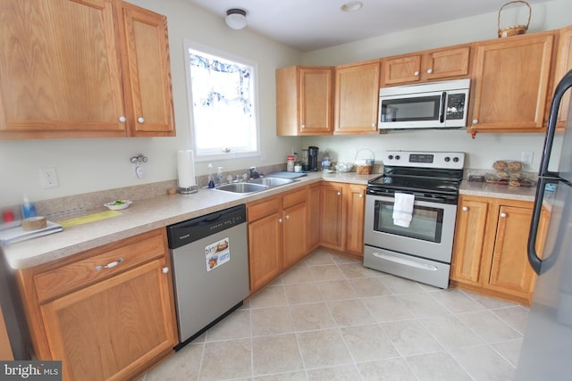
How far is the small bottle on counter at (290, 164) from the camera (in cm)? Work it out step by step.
Endpoints: (291, 154), (290, 171)
True size ≈ 21.5 cm
Apparent size = sqrt((291 - 290)^2 + (171 - 154)^2) = 17 px
Focal length ≈ 270 px
Depth = focal length * true size / apparent size = 270 * 21.5 / 17 = 341.5 cm
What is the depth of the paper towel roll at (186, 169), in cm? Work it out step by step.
Endpoints: (184, 150), (187, 188)
True size ≈ 30.8 cm
Apparent size = sqrt((187 - 184)^2 + (188 - 150)^2) = 38 px
Depth = focal length * true size / apparent size = 270 * 30.8 / 38 = 218.8 cm
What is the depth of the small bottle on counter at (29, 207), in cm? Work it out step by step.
Endpoints: (25, 195), (29, 218)
True size ≈ 12.4 cm
Apparent size = sqrt((29 - 25)^2 + (218 - 195)^2) = 23 px
Depth = focal length * true size / apparent size = 270 * 12.4 / 23 = 145.6 cm
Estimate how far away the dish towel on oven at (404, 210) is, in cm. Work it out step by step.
Endpoints: (404, 193), (400, 226)
True size ≈ 30.8 cm
Apparent size = sqrt((404 - 400)^2 + (226 - 193)^2) = 33 px
Depth = focal length * true size / apparent size = 270 * 30.8 / 33 = 252.0 cm
